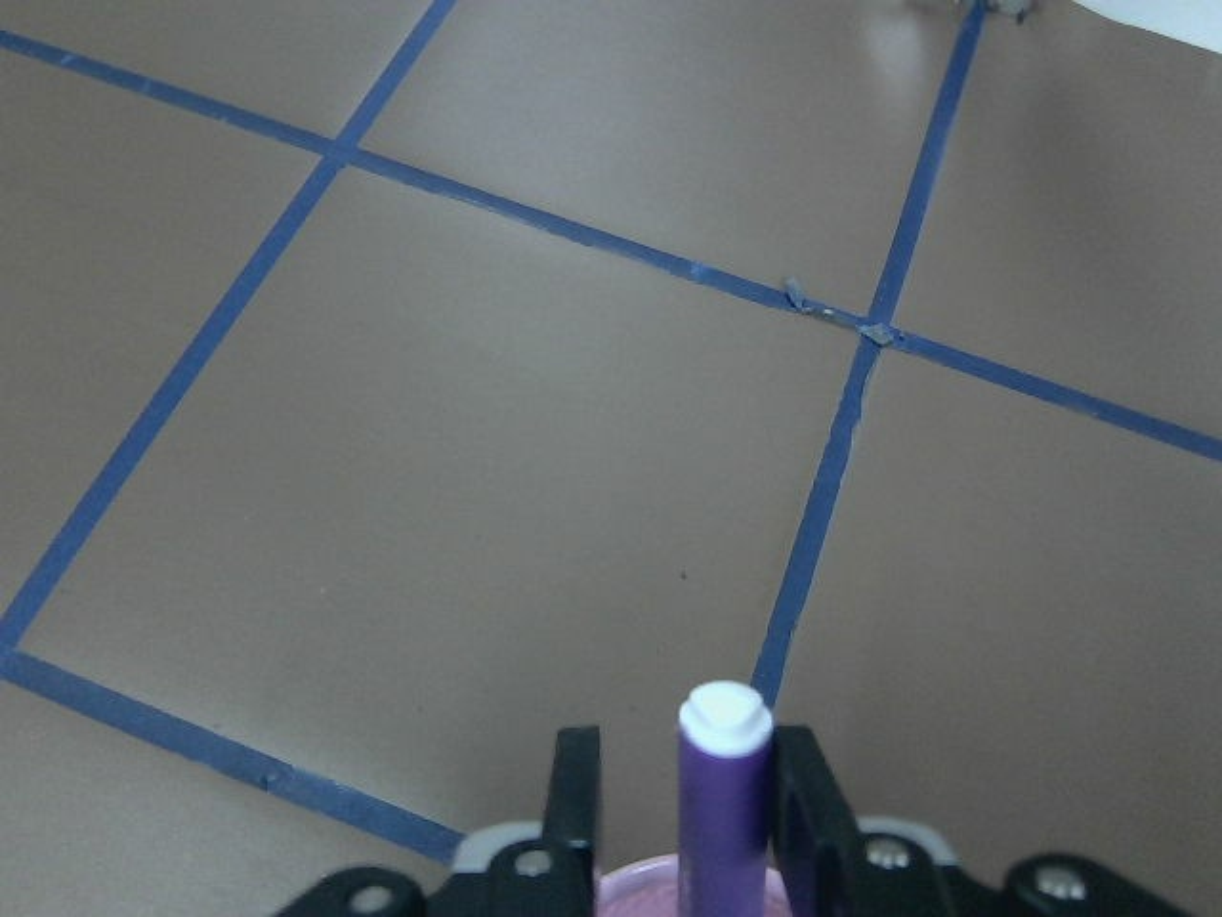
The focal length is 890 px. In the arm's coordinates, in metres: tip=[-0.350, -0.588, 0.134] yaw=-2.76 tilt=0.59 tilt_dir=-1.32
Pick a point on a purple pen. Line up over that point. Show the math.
Purple pen: at (724, 814)
Spot straight below the gripper: (684, 779)
Gap right in the picture ≈ 0.005 m
Gap up in the picture ≈ -0.006 m
Picture right, in the arm's axes = (cos(yaw), sin(yaw)) = (cos(-2.76), sin(-2.76)) = (-0.928, -0.372)
Picture up, in the arm's axes = (-sin(yaw), cos(yaw)) = (0.372, -0.928)
Move = gap right × picture right + gap up × picture up = 0.005 × (-0.928, -0.372) + (-0.006) × (0.372, -0.928) = (-0.007, 0.004) m
New position = tip + move = (-0.350, -0.588) + (-0.007, 0.004) = (-0.357, -0.584) m
Distance to move = √((-0.007)² + 0.004²) = 0.008 m
Lined up already (within 0.02 m)? 0.008 < 0.02, so yes
